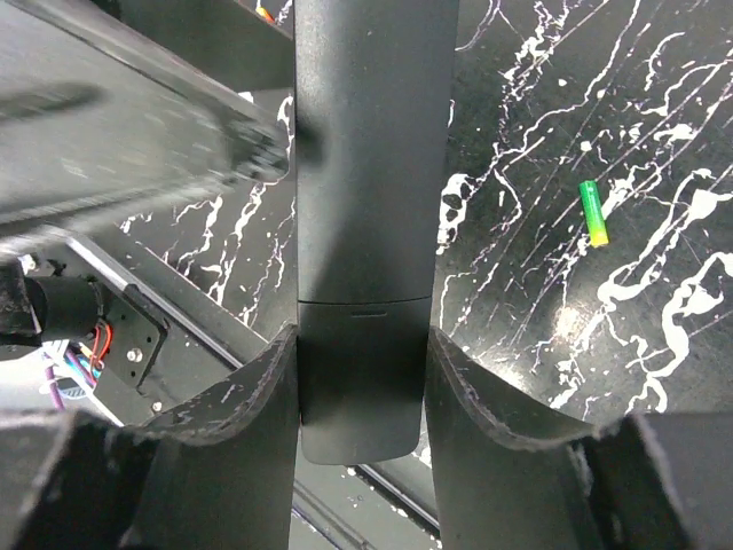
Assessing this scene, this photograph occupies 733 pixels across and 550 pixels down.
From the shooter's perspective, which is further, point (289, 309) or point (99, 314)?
point (99, 314)

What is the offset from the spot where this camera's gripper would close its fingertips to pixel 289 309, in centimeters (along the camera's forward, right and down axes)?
(23.7, -6.9, 0.6)

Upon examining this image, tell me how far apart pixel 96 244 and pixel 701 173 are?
21.31 inches

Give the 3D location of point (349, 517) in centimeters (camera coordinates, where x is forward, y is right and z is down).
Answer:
(36.3, -1.7, 19.3)

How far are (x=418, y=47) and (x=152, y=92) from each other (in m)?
0.059

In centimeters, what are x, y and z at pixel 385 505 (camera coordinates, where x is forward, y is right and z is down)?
(35.3, 1.1, 17.9)

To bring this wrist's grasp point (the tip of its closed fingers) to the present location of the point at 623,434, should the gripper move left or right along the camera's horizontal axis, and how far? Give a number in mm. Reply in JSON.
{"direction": "right", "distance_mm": 24}

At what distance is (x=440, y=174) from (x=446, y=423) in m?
0.062

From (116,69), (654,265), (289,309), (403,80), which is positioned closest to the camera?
(116,69)

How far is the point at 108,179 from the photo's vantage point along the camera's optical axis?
0.084 metres

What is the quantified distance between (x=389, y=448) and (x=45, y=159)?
4.55 inches

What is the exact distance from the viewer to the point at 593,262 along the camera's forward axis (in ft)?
0.994

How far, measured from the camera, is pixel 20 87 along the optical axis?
74mm

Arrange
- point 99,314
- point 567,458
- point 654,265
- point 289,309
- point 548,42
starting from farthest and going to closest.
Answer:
point 99,314
point 289,309
point 548,42
point 654,265
point 567,458

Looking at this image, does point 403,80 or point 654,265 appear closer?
point 403,80

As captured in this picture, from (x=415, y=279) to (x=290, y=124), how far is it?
1.014ft

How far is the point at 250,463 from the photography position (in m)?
0.079

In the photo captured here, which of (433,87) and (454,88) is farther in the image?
(454,88)

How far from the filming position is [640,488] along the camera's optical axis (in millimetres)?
38

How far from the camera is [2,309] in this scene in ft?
1.113

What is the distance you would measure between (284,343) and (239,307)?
0.295 meters

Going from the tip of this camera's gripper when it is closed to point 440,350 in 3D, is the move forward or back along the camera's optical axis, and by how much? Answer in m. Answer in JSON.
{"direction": "back", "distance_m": 0.029}

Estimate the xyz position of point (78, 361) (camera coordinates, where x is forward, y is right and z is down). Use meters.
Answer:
(0.477, -0.314, 0.088)

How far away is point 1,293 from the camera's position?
0.344 meters

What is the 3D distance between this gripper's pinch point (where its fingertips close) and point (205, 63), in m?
0.116

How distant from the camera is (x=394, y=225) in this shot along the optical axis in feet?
0.377

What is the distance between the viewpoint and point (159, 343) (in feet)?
1.411
